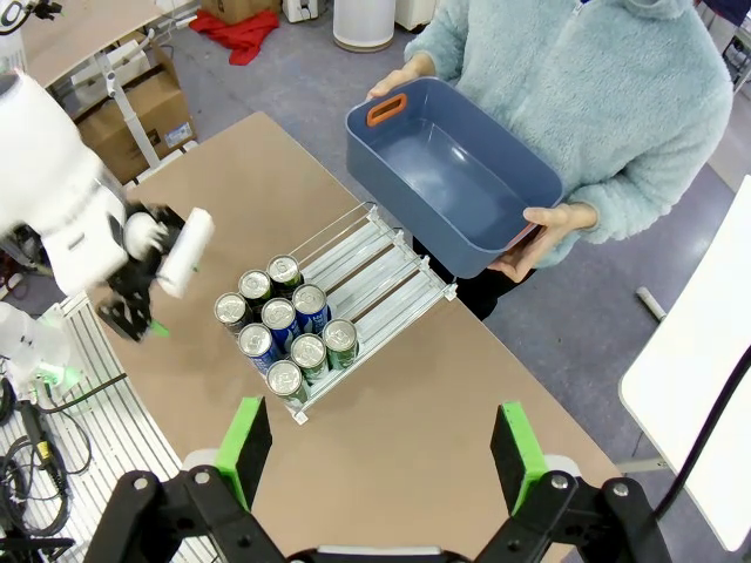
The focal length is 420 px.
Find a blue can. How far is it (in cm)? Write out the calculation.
Location: (309, 299)
Endpoints: (295, 313), (326, 305)
Size in pixels = √((326 − 295)² + (313 − 305)²) = 32 px
Physical size ≈ 4.8 cm
Depth = focal length × physical size / size in pixels = 420 × 4.8 / 32 = 63.0 cm
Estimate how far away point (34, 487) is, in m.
0.70
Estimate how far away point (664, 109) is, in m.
0.43
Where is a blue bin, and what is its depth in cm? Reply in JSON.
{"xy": [437, 161], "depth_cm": 67.3}
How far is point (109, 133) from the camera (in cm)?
160.0
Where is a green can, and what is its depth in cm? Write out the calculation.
Location: (340, 333)
Endpoints: (326, 346), (356, 341)
Size in pixels = √((356 − 326)² + (346 − 341)²) = 30 px
Physical size ≈ 4.5 cm
Depth = focal length × physical size / size in pixels = 420 × 4.5 / 30 = 63.0 cm
